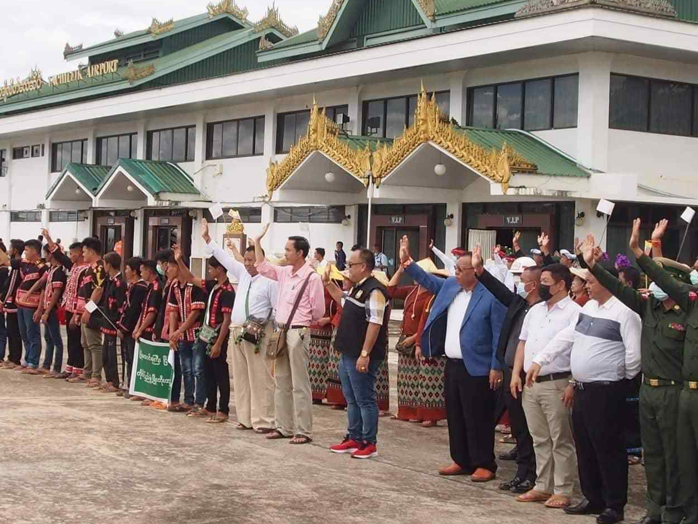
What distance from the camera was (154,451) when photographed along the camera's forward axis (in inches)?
399

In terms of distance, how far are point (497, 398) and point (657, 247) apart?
102 inches

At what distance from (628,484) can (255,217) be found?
26241mm

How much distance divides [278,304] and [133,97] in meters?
28.0

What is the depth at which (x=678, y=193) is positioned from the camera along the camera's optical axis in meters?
24.7

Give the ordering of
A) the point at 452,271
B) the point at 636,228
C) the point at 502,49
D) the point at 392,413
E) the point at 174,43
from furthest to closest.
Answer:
1. the point at 174,43
2. the point at 502,49
3. the point at 392,413
4. the point at 452,271
5. the point at 636,228

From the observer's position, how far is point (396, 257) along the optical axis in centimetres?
2927

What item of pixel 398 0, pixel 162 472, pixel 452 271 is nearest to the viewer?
pixel 162 472

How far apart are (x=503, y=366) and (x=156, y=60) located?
3422 centimetres

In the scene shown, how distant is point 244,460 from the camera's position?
9.93 metres

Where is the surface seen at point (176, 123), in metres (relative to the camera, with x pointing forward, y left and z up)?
(38.07, 5.92, 4.74)

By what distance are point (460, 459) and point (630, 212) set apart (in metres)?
15.9

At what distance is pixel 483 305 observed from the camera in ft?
31.8

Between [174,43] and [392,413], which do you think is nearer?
[392,413]

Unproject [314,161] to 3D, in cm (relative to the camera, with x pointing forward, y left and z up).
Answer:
(2839, 88, 256)

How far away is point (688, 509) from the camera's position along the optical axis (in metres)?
7.57

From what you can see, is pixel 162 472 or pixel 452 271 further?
pixel 452 271

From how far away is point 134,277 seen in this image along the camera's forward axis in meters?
14.0

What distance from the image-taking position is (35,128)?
4334 cm

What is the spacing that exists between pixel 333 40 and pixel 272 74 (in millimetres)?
2202

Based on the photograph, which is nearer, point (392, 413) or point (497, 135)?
point (392, 413)

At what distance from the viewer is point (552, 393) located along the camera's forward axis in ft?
28.4

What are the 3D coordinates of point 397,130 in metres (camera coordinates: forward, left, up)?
(29.13, -1.27, 3.43)
